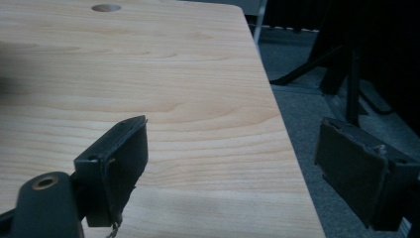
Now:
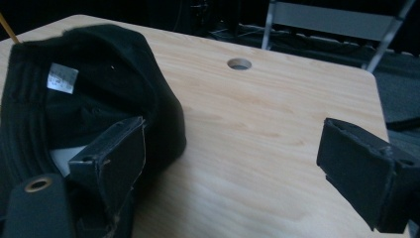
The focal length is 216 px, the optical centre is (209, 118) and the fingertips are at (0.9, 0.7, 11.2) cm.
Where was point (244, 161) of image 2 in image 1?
[106, 76]
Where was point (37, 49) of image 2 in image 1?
out of view
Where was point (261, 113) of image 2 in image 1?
[129, 39]
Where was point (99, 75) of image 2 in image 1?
out of view
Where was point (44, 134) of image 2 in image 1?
out of view
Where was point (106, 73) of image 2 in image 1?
out of view
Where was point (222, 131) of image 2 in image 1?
[80, 58]
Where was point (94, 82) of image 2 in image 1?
out of view
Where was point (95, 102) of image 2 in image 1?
out of view
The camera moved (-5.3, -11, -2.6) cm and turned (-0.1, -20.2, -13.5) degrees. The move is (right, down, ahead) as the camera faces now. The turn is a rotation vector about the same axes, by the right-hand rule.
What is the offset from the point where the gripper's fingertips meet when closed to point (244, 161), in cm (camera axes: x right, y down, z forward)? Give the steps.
In image 1: (106, 76)
Lens distortion: small
Corrected for the turn = (106, 76) rotated by (0.1, 20.2, 13.5) degrees = (200, 67)
Disparity in y = 67 - 161 = -94 px
Pixels from centre = 67 - 118 = -51 px
Depth = (focal length · move down - pixels from centre · move ahead) / disparity = (216 · (-11) - (-51) · (-2.6)) / (-94) = (-2376 - 132.6) / (-94) = -2508.6 / (-94) = 26.7 cm
Right of the camera = (x - centre x) · depth / focal length = (244 - 209) · 26.7 / 216 = 4.3 cm
Down from the camera = (y - centre y) · depth / focal length = (161 - 118) · 26.7 / 216 = 5.3 cm
Offset = (right, down, depth) - fingertips = (4.3, 5.3, 26.7) - (0.9, 0.7, 11.2) = (3.4, 4.6, 15.5) cm
Between the fingers? no
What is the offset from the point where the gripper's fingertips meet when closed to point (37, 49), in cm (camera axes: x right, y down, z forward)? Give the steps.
In image 1: out of view, so can't triangulate
Depth by eye ≈ 23.2 cm
Right of the camera ≈ -18.7 cm
Down from the camera ≈ -7.6 cm
Offset = (right, down, depth) - fingertips = (-18.7, -7.6, 23.2) - (0.9, 0.7, 11.2) = (-19.6, -8.3, 12.0) cm
Between the fingers? no
